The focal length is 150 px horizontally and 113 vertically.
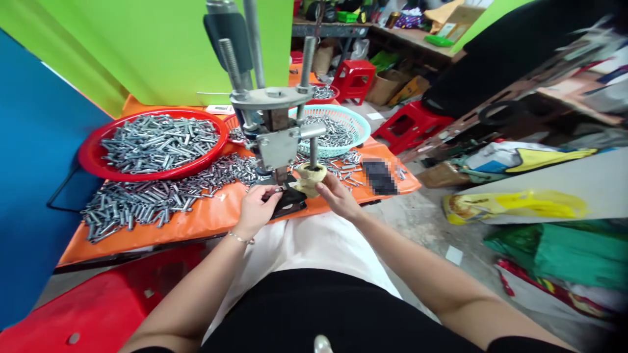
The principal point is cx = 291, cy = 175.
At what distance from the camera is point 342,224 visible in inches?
15.95

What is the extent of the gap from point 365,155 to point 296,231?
0.400m

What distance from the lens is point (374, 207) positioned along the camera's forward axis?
43.73 inches

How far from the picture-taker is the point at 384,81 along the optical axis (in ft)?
5.514

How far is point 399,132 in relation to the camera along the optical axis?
1587 mm

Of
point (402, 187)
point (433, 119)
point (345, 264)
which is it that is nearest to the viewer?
point (345, 264)

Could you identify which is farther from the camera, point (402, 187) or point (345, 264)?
point (402, 187)

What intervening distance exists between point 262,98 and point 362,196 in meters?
0.413

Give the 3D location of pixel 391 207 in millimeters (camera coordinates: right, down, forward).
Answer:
(733, 317, 1124)

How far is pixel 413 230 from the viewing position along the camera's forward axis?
1035mm

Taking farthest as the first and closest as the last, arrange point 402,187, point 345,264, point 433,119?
1. point 433,119
2. point 402,187
3. point 345,264

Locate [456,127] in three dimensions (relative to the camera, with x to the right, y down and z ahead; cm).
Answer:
(38.0, -14.8, 35.0)

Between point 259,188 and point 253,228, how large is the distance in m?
0.098

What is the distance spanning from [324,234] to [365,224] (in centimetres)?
14.5

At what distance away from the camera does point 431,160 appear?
1.436 meters

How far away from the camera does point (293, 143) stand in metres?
0.199

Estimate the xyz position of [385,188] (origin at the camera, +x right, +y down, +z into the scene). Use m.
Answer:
(0.280, 0.051, 0.455)

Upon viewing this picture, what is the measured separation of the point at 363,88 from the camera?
1629mm

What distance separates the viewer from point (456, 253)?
1013 mm

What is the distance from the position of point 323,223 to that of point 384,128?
56.32 inches

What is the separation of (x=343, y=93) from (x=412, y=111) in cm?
92.4
